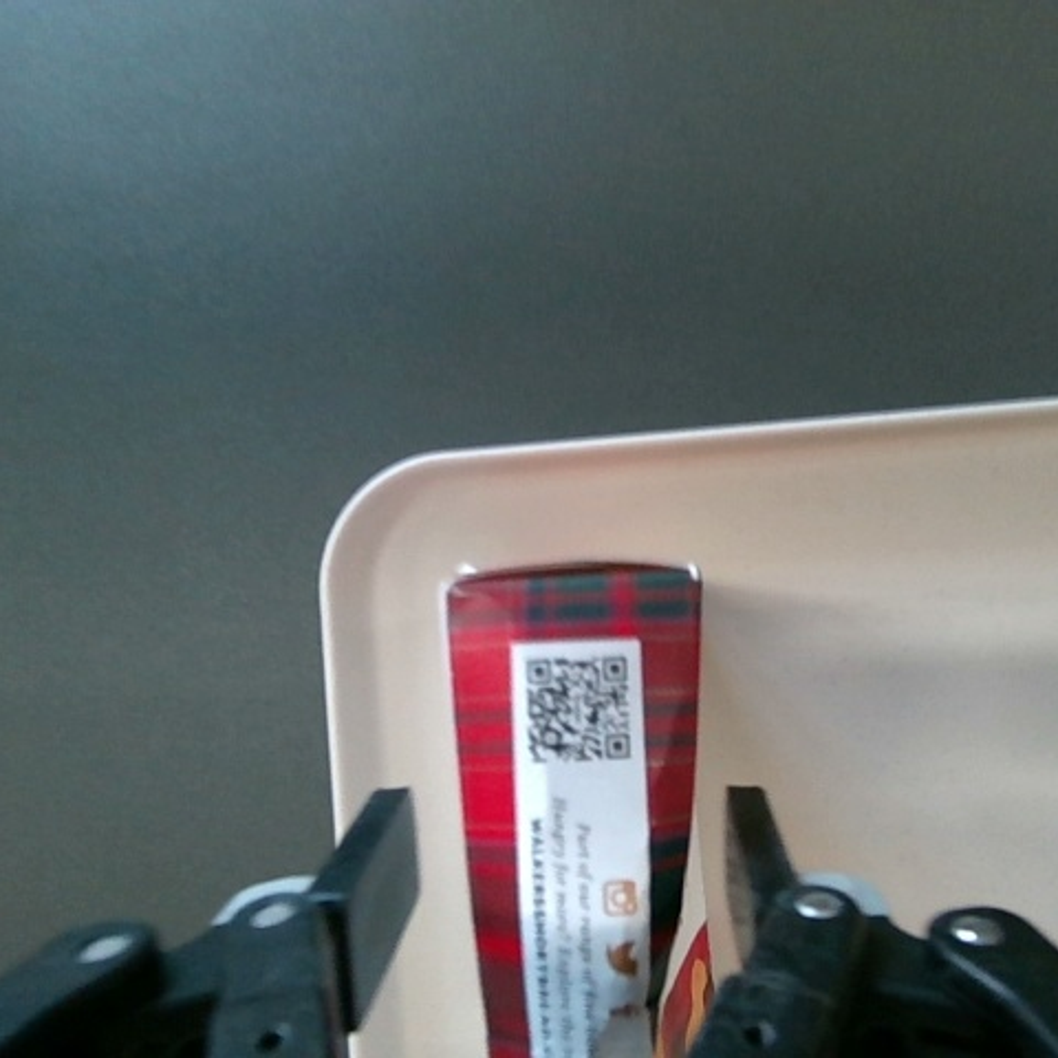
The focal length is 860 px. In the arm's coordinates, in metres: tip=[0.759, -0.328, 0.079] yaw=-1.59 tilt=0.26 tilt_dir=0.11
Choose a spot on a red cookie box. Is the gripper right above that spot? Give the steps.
Red cookie box: pixel (574, 794)
Spot straight below the gripper: (559, 814)
Offset right in the image ≈ 0.007 m
Offset up in the image ≈ 0.011 m
Image right, in the arm's axes = (cos(yaw), sin(yaw)) = (cos(-1.59), sin(-1.59)) = (-0.019, -1.000)
Image up, in the arm's axes = (-sin(yaw), cos(yaw)) = (1.000, -0.019)
Move = offset right × image right + offset up × image up = 0.007 × (-0.019, -1.000) + 0.011 × (1.000, -0.019) = (0.011, -0.007) m
New position = tip + move = (0.759, -0.328) + (0.011, -0.007) = (0.770, -0.335) m
Distance to move = √(0.011² + (-0.007)²) = 0.013 m
Lined up (within 0.02 m)? 0.013 < 0.02, so yes
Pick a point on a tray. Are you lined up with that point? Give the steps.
Tray: pixel (970, 640)
Spot straight below the gripper: (559, 814)
Offset right in the image ≈ 0.103 m
Offset up in the image ≈ 0.030 m
Image right, in the arm's axes = (cos(yaw), sin(yaw)) = (cos(-1.59), sin(-1.59)) = (-0.019, -1.000)
Image up, in the arm's axes = (-sin(yaw), cos(yaw)) = (1.000, -0.019)
Move = offset right × image right + offset up × image up = 0.103 × (-0.019, -1.000) + 0.030 × (1.000, -0.019) = (0.028, -0.104) m
New position = tip + move = (0.759, -0.328) + (0.028, -0.104) = (0.787, -0.432) m
Distance to move = √(0.028² + (-0.104)²) = 0.108 m
Lined up (within 0.02 m)? 0.108 ≥ 0.02, so no
